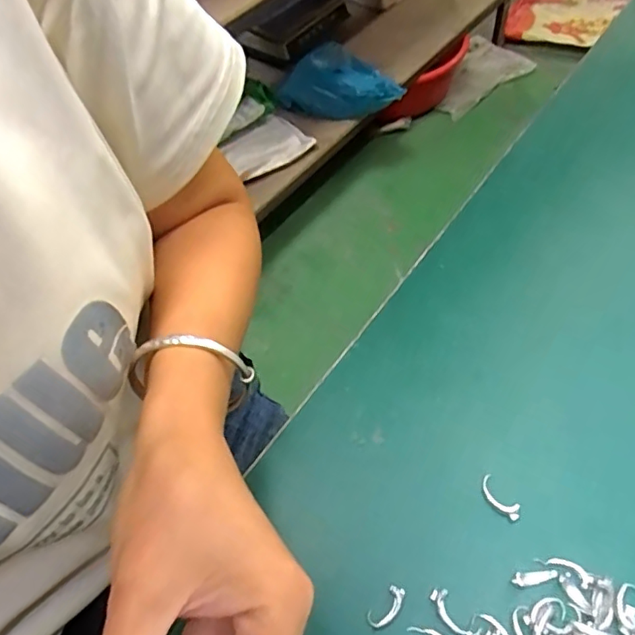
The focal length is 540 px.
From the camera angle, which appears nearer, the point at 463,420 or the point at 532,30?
the point at 463,420

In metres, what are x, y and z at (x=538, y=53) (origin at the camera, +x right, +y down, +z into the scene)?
(0.694, -0.829, 1.699)

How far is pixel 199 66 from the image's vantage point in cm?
27.5

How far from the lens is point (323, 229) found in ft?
4.72

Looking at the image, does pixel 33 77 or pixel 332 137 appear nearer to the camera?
pixel 33 77

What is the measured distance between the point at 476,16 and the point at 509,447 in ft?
5.14

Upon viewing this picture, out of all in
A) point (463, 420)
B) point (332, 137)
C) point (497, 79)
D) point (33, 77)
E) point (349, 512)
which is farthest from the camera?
point (497, 79)

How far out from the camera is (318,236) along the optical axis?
1.43 metres

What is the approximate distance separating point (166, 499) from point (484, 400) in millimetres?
204

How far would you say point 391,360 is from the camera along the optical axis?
13.24 inches

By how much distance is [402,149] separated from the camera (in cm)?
157.2

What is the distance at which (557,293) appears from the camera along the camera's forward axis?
1.181ft

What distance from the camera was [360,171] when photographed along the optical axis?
1.54 metres

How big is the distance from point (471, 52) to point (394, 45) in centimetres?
34.5

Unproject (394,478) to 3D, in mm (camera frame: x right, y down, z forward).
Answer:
(42, 87, 294)

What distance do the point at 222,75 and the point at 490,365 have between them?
228 mm

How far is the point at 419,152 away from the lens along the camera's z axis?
1.57m

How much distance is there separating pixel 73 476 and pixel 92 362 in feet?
0.17

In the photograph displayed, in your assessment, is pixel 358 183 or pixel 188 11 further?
pixel 358 183

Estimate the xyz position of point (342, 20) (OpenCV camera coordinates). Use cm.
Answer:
(7.2, -86.8, 157.9)

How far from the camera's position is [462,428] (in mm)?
310

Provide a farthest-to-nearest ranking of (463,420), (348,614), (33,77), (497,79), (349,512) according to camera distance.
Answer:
(497,79)
(463,420)
(349,512)
(348,614)
(33,77)

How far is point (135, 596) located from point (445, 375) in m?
0.22
